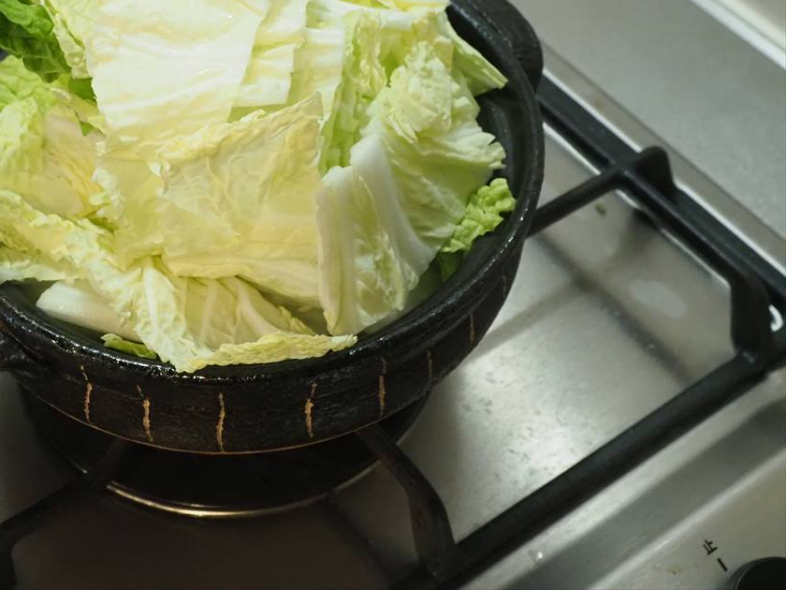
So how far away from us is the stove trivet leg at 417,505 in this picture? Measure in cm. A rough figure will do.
65 centimetres from the camera.
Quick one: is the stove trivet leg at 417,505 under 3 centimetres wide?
yep
